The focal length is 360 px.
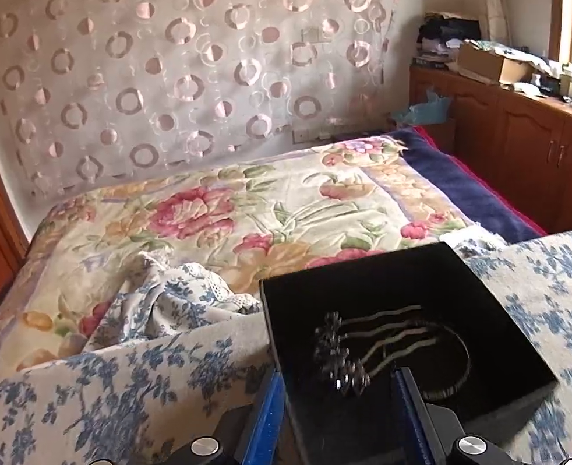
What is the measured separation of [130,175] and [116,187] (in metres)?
0.721

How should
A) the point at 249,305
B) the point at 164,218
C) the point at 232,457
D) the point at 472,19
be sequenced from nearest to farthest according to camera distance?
the point at 232,457, the point at 249,305, the point at 164,218, the point at 472,19

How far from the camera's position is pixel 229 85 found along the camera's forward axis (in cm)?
180.4

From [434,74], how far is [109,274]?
1839 millimetres

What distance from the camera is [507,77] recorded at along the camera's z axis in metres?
1.306

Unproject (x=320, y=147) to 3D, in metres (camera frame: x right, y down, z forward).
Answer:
(0.123, -0.322, 1.327)

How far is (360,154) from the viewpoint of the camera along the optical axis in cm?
125.3

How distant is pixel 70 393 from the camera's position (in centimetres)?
22.2

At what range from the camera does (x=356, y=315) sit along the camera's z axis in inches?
9.25

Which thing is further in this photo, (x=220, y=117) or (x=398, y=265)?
(x=220, y=117)

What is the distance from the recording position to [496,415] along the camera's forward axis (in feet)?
0.384

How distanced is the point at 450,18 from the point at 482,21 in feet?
0.620

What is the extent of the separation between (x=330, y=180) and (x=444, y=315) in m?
0.907

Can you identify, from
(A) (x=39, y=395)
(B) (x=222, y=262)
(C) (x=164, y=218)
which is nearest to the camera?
(A) (x=39, y=395)

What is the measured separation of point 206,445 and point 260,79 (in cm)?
196.6

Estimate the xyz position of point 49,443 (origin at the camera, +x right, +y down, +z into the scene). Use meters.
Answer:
(-0.180, 0.139, 0.185)

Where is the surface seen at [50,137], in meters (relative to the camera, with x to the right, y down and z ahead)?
(-1.318, -0.572, 1.635)

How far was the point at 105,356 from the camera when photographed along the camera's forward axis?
0.249 metres

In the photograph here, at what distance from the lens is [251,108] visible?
1900 millimetres

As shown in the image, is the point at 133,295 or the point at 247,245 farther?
the point at 247,245

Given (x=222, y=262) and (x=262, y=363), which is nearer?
(x=262, y=363)

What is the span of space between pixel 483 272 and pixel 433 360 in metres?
0.121

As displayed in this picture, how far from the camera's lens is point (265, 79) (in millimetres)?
1834
